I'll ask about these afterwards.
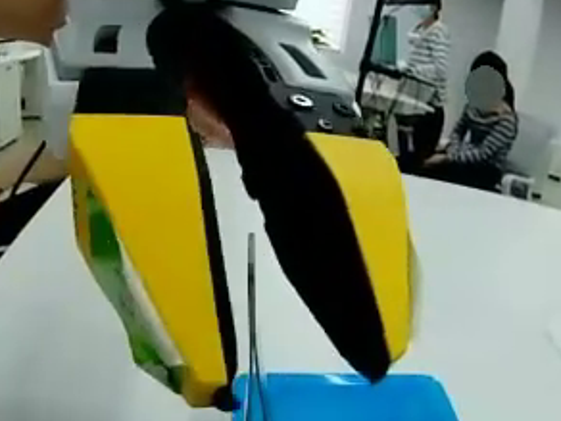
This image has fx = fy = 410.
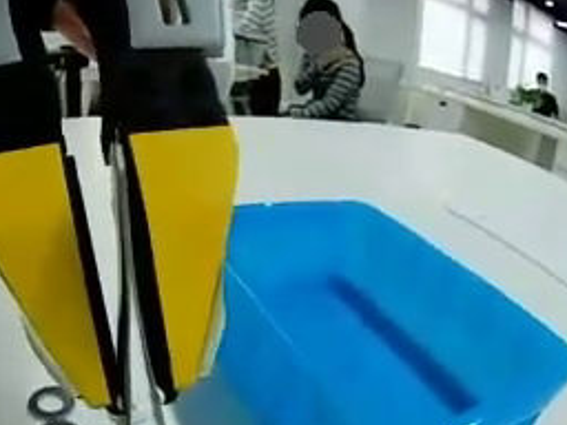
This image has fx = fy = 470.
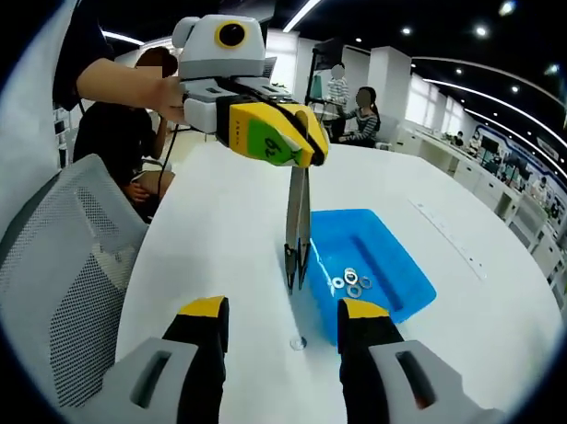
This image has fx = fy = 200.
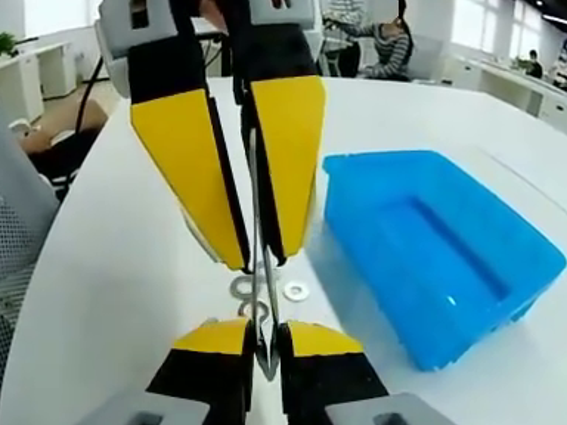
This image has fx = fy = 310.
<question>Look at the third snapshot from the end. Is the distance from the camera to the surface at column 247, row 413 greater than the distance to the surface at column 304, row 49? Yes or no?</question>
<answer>no</answer>
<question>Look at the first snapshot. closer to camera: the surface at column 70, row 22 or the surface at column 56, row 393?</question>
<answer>That's the surface at column 70, row 22.</answer>
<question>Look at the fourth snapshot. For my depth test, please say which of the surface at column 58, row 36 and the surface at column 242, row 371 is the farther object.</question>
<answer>the surface at column 58, row 36</answer>
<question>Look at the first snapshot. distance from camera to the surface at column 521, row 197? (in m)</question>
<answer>1.88 metres.</answer>
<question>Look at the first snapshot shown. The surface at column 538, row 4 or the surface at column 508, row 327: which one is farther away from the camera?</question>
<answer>Looks like the surface at column 538, row 4.</answer>
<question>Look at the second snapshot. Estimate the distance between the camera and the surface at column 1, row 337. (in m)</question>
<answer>0.18 metres.</answer>
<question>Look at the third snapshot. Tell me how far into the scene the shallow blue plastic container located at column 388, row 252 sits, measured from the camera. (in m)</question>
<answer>Around 0.22 metres.</answer>
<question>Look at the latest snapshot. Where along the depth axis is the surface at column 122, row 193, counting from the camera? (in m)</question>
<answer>0.26 metres or so.</answer>
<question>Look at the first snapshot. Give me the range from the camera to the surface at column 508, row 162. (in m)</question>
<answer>Approximately 2.03 metres.</answer>
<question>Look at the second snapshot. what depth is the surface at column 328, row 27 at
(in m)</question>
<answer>Estimated at 2.13 metres.</answer>
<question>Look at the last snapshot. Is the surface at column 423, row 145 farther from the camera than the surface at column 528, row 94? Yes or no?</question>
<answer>no</answer>
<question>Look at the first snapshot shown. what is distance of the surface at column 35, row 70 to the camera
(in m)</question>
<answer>The surface at column 35, row 70 sits about 3.33 metres away.</answer>
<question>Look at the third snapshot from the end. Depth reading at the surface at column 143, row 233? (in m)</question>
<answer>Roughly 0.08 metres.</answer>
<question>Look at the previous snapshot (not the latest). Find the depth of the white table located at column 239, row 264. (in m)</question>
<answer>The depth is 0.23 metres.</answer>
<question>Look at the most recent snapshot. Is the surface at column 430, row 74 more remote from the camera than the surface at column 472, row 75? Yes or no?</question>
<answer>no</answer>
